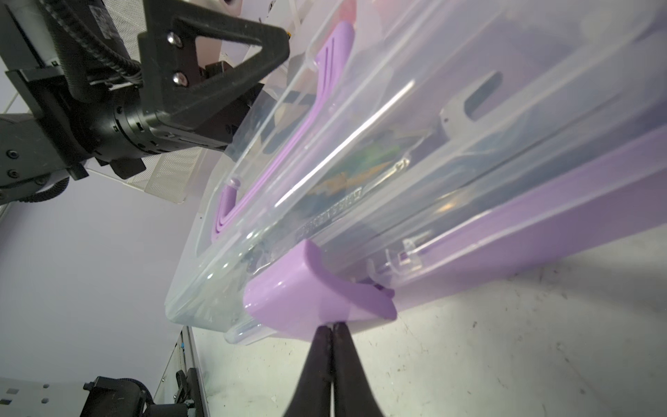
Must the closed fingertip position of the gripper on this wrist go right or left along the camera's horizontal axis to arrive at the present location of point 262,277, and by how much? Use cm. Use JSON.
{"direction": "left", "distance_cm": 2.5}

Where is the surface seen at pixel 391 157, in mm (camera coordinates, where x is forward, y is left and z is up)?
(75, -20, 15)

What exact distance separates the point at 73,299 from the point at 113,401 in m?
0.366

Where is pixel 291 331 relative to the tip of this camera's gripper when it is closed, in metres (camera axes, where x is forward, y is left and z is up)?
(0.000, 0.016, 0.003)

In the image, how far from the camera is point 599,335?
9.5 cm

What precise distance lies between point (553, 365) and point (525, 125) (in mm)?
105

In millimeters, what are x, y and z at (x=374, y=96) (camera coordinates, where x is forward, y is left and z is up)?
(66, -13, 29)

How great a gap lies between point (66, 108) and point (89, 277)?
559mm

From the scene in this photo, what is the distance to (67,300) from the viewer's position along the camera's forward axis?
0.519 metres

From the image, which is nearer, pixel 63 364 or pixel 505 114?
pixel 505 114

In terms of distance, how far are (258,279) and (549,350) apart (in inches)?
5.12

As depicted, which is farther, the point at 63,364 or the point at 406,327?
the point at 63,364

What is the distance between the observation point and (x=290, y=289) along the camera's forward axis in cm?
7.5

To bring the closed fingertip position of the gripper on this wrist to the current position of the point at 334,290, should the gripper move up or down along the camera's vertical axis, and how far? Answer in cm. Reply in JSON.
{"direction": "up", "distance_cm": 2.5}

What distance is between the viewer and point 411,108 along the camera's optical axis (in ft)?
0.216

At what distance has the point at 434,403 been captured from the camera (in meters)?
0.130

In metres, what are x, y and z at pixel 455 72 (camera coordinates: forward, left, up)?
(0.060, -0.032, 0.032)

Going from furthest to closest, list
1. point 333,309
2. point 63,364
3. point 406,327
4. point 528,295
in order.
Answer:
point 63,364, point 406,327, point 528,295, point 333,309

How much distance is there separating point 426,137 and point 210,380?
458 millimetres

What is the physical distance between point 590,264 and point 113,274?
78.7 cm

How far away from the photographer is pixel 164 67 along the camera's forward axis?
0.132m

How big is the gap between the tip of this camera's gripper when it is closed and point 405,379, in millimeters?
86

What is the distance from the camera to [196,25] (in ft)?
0.435

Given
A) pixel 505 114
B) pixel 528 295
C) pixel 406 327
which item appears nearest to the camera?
pixel 505 114

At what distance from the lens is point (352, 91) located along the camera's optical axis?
0.068 metres

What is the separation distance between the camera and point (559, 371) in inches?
3.93

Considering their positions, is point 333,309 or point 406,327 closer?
point 333,309
